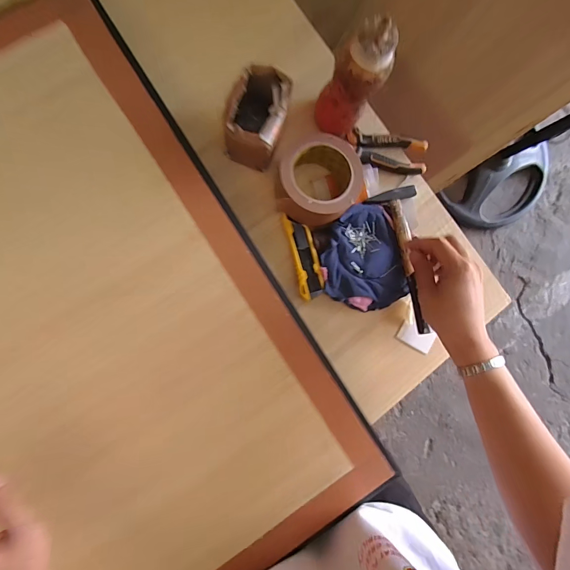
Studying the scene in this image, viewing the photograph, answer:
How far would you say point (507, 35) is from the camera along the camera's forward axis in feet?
2.503

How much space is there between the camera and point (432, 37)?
0.858 metres

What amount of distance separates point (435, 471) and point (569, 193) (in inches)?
46.76

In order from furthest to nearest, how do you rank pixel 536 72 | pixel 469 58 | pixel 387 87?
pixel 387 87 > pixel 469 58 > pixel 536 72

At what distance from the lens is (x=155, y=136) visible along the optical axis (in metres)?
0.424

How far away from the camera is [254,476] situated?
460 millimetres

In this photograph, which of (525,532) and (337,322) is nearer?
(525,532)

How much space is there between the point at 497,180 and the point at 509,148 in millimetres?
105

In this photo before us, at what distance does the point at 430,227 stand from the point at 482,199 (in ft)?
3.062

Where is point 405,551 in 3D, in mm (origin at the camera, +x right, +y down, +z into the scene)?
(141, 311, 411)

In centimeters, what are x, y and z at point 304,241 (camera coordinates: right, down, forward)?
(2.6, -5.9, 48.0)

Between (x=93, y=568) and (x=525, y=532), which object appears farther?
(x=93, y=568)

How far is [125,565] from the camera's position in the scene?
402 mm

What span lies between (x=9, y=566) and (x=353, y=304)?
0.439 metres

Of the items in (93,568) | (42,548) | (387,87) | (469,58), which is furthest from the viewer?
(387,87)

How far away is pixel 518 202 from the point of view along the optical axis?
1347 mm

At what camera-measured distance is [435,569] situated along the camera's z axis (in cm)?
40.0

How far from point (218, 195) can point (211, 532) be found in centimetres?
42.3

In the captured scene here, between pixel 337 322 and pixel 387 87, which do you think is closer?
pixel 337 322

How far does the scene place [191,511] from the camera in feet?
1.455

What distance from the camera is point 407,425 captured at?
129.4cm

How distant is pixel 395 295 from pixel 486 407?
0.180 m

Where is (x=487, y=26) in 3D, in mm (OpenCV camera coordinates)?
(447, -571, 779)
